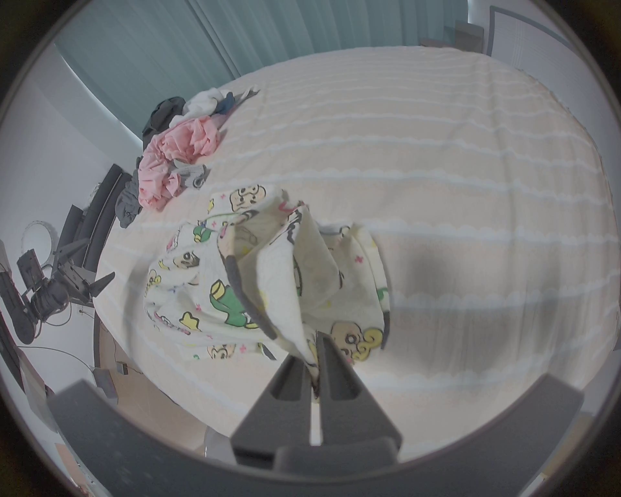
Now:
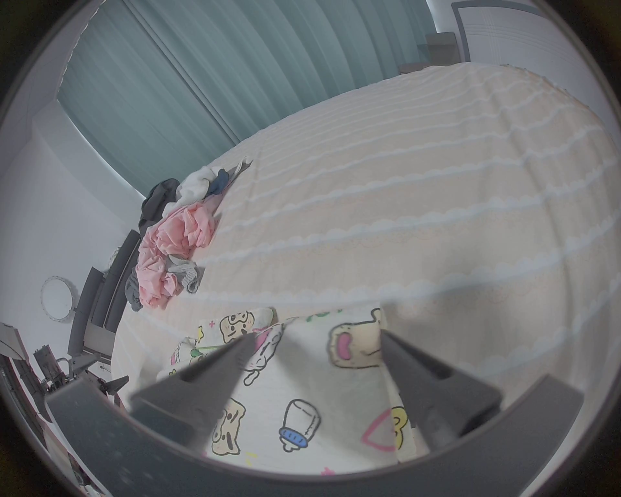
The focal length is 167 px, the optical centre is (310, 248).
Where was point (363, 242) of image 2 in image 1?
[356, 146]
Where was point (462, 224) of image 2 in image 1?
[430, 147]
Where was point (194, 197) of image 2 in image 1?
[203, 112]
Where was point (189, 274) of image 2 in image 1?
[194, 173]
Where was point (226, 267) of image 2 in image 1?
[235, 164]
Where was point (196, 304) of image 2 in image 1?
[201, 195]
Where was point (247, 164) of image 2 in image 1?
[255, 92]
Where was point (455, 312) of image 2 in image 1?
[417, 190]
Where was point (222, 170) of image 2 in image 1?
[230, 93]
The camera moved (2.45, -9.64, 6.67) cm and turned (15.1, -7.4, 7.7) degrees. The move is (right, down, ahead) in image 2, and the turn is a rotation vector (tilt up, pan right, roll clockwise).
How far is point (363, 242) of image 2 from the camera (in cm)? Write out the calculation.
Match in image 1: (356, 146)
Lens distortion: too large to triangulate
Depth by eye ≈ 18.3 cm
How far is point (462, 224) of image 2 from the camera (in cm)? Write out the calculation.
Match in image 1: (430, 147)
Lens distortion: too large to triangulate
Depth by eye ≈ 13.9 cm
